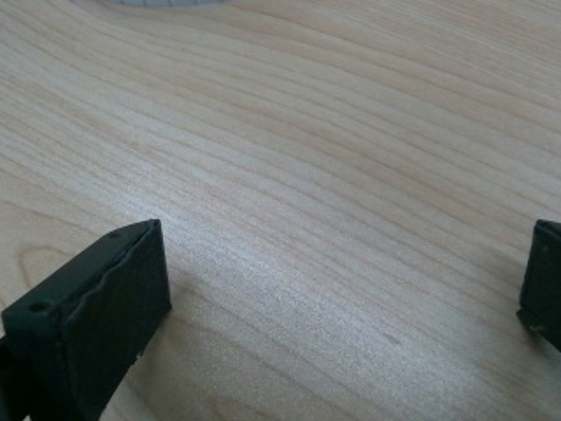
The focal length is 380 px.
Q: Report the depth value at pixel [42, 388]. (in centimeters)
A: 5.8 cm.
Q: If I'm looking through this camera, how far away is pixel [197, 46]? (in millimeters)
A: 142 mm.
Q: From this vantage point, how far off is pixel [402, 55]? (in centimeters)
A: 13.4 cm.
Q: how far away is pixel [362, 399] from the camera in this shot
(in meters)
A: 0.085 m.
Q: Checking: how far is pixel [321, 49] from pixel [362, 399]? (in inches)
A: 4.5 in.
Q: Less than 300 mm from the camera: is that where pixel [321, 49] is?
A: Yes.
